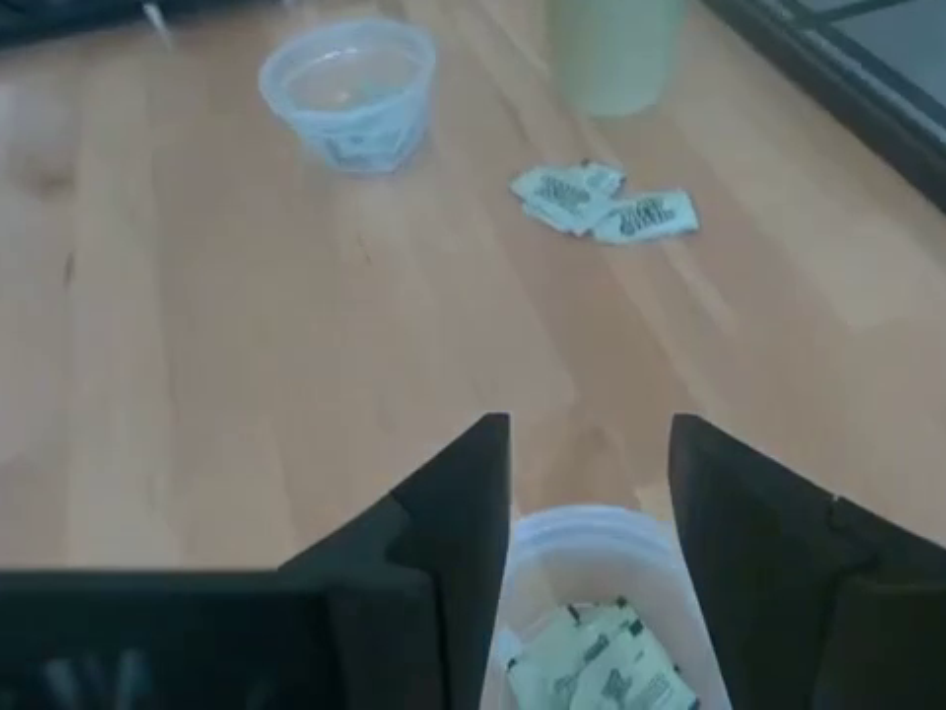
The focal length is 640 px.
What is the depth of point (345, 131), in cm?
36.5
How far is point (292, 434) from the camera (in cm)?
29.8
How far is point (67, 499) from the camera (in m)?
0.28
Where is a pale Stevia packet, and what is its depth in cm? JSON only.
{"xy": [651, 215], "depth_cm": 37.0}
